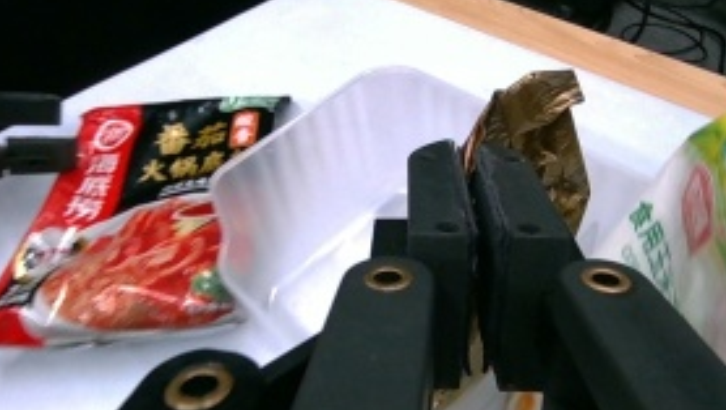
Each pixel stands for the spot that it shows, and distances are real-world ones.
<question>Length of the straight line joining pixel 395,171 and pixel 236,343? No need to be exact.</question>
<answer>roughly 135mm</answer>
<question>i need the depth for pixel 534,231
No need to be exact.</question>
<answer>roughly 79mm</answer>
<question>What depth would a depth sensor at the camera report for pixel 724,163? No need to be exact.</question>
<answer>roughly 169mm</answer>
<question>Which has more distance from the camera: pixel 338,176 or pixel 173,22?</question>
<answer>pixel 173,22</answer>
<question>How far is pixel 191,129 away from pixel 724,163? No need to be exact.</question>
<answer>roughly 333mm</answer>
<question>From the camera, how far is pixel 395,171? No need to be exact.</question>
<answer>roughly 353mm</answer>
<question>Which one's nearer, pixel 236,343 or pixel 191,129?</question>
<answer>pixel 236,343</answer>
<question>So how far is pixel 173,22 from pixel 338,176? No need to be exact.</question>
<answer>roughly 984mm</answer>
